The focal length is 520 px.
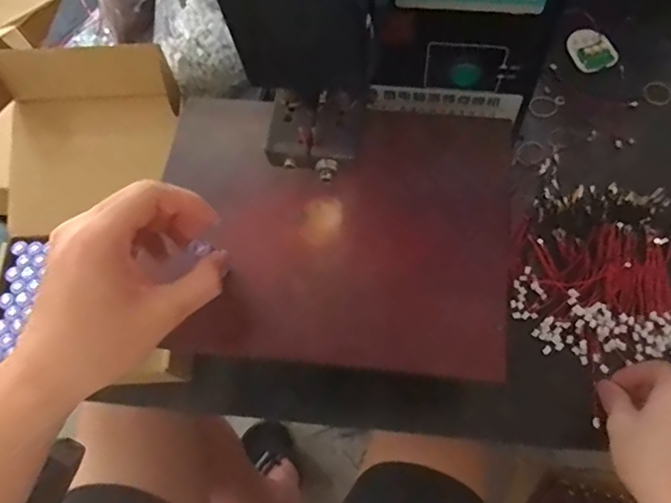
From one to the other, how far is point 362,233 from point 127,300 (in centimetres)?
17.4

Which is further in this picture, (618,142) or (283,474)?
(283,474)

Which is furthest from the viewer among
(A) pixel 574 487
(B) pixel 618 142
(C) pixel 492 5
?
(A) pixel 574 487

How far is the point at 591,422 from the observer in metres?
0.430

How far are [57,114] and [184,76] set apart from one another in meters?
0.121

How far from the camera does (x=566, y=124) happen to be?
55.5 centimetres

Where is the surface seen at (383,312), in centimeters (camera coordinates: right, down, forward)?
(3.6, 4.5, 37.7)

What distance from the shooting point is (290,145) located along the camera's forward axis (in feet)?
1.076

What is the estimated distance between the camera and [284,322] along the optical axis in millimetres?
379

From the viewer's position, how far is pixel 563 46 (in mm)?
585

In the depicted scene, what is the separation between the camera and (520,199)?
0.515m

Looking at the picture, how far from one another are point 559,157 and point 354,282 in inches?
11.71

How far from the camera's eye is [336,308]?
0.381 meters

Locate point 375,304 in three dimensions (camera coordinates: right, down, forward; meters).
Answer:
(0.030, 0.039, 0.378)

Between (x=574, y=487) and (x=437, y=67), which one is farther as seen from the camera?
(x=574, y=487)

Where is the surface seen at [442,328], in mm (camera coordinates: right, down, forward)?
(77, 55, 362)

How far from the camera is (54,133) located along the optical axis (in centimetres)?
51.0

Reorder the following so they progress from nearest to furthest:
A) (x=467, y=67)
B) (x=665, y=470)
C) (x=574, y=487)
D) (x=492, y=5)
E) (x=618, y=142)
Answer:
1. (x=665, y=470)
2. (x=492, y=5)
3. (x=467, y=67)
4. (x=618, y=142)
5. (x=574, y=487)

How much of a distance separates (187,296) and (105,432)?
14.22 inches

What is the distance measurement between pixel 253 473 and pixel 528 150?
1.910ft

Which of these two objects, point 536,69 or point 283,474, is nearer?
point 536,69

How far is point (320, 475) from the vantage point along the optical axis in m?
1.060

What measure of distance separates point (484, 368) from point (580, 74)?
406mm
